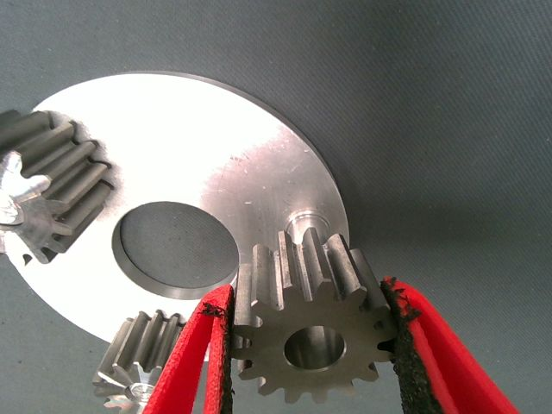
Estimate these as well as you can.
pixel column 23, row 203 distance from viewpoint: 8.9cm
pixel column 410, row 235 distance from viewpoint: 13.3cm
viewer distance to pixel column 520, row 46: 10.3cm
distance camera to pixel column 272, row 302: 7.8cm
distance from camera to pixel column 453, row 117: 11.2cm
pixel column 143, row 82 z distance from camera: 10.1cm
